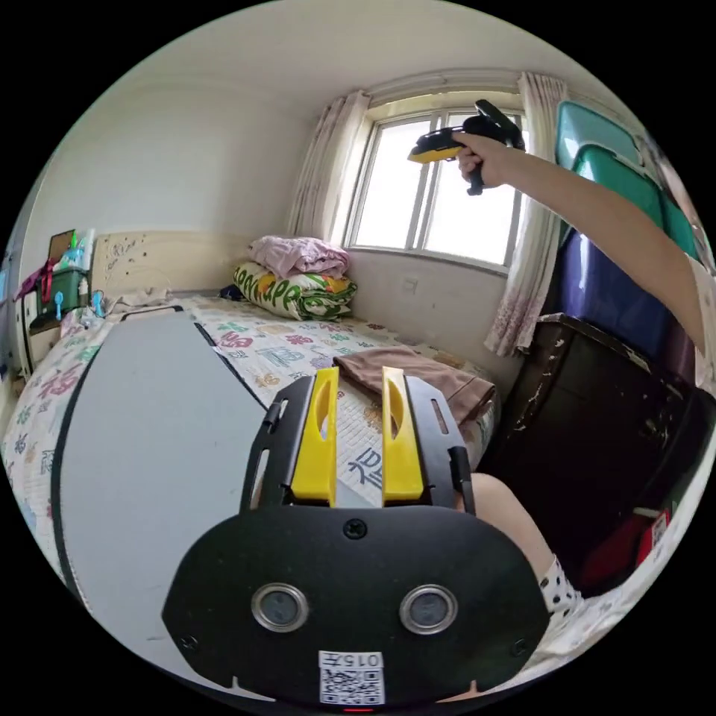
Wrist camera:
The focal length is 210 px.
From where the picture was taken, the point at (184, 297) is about 1.45 m away.
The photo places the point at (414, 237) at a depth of 1.53 m.
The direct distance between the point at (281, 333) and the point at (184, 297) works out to 1.33 m.
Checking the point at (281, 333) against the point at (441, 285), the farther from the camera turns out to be the point at (441, 285).
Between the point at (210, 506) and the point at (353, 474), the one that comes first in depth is the point at (210, 506).
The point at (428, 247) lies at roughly 1.50 m from the camera.
